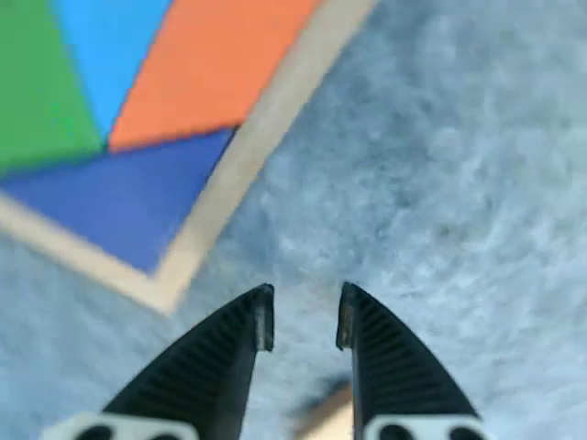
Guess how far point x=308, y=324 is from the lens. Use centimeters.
13.5 cm

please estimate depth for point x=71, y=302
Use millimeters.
135 mm

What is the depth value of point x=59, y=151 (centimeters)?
10.4 cm

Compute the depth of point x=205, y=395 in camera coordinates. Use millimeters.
83 mm

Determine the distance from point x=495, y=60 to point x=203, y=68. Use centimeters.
6.9 cm

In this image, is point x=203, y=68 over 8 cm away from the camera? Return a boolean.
true

